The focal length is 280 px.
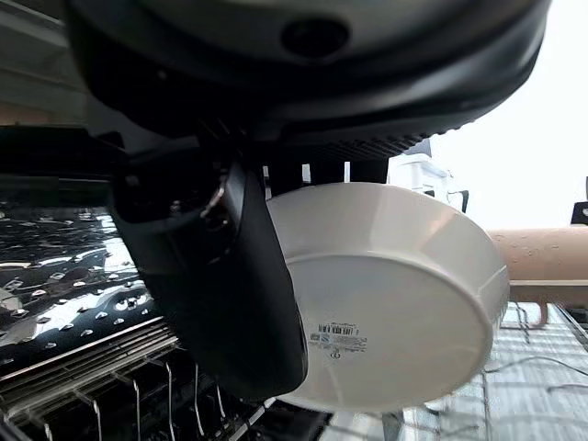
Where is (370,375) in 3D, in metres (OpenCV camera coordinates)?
(0.036, 0.067, 0.128)

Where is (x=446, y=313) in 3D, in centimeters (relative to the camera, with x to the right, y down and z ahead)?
(5.7, 3.1, 10.3)

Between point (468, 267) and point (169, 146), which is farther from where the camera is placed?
point (468, 267)

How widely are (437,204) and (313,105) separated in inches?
2.89

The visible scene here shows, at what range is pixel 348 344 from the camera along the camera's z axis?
0.383 feet

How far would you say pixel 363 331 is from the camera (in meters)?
0.111

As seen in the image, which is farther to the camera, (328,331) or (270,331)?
(328,331)

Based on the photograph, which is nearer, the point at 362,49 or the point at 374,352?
the point at 362,49

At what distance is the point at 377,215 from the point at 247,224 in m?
0.053

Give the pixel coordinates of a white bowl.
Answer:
(387, 303)

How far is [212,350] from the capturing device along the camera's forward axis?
0.077 m

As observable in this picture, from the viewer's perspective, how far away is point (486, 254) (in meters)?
0.109

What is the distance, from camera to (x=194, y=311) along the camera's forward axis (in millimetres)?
69

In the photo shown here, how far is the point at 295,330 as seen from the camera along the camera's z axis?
3.45 inches

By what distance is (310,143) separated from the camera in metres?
0.066

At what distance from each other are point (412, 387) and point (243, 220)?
12.3 centimetres

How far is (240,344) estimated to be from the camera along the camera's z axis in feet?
0.244

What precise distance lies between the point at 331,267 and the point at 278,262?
0.026 meters
